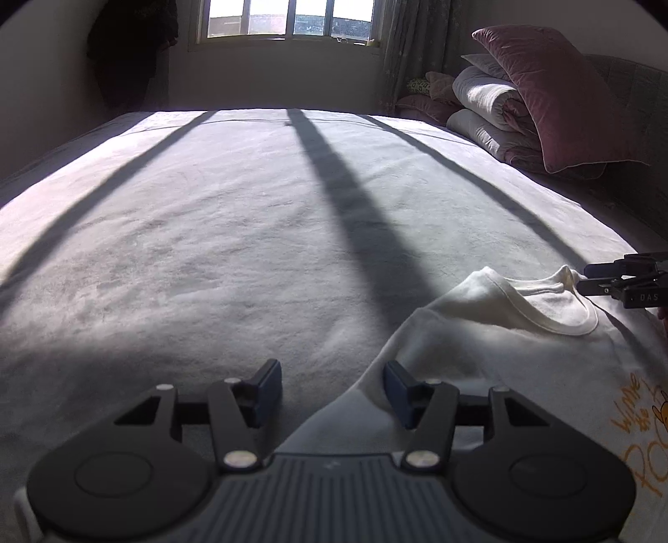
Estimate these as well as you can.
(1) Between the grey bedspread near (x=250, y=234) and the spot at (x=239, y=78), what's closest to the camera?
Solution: grey bedspread near (x=250, y=234)
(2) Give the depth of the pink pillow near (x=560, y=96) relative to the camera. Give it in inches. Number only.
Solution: 21.9
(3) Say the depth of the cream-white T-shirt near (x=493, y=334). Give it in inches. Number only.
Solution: 7.5
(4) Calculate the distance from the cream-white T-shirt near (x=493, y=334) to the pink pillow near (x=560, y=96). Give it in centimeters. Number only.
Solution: 86.0
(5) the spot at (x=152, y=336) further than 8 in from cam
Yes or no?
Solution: no
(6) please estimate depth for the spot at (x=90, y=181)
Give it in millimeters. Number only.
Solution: 382
